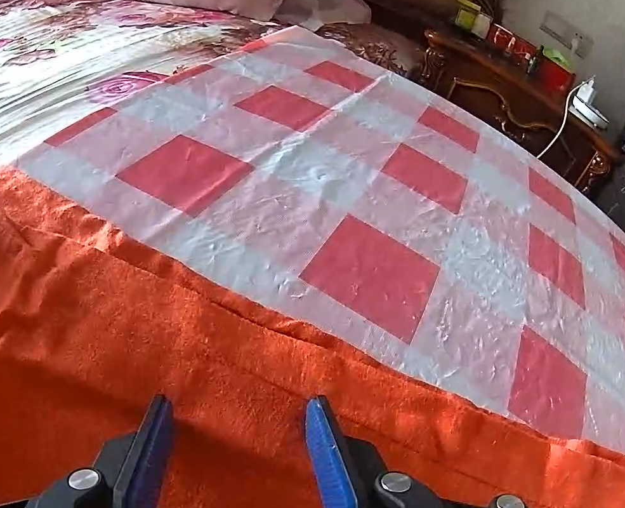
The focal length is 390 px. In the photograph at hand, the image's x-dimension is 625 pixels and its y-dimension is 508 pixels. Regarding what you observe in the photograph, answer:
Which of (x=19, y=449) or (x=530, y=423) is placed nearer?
(x=19, y=449)

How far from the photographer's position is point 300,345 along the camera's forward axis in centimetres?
14.3

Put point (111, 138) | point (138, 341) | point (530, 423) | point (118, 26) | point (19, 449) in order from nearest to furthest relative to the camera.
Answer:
point (19, 449) < point (138, 341) < point (530, 423) < point (111, 138) < point (118, 26)

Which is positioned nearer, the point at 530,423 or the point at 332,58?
the point at 530,423

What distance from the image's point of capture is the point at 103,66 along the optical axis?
1.886 feet

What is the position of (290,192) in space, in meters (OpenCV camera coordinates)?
(-0.011, -0.034, 0.216)

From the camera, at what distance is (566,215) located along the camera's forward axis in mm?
307

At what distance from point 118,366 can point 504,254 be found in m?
0.23

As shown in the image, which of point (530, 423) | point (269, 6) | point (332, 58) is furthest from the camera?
point (269, 6)

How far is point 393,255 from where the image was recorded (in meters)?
0.20

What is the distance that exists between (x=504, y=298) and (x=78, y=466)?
21.9 centimetres

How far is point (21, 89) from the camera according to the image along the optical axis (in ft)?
1.61

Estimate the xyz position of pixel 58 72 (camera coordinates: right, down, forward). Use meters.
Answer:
(-0.432, -0.352, 0.543)

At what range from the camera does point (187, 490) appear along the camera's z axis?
0.319ft

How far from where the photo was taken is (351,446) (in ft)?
0.29

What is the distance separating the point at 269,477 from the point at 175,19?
1053mm

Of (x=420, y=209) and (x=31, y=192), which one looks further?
(x=420, y=209)

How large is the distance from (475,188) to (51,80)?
25.97 inches

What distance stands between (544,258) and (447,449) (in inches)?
7.23

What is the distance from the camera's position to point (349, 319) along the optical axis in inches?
6.57

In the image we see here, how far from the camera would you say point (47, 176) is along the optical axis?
185 millimetres

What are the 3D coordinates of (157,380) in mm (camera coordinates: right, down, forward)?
(-51, 42, 118)

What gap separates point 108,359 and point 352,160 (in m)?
0.19
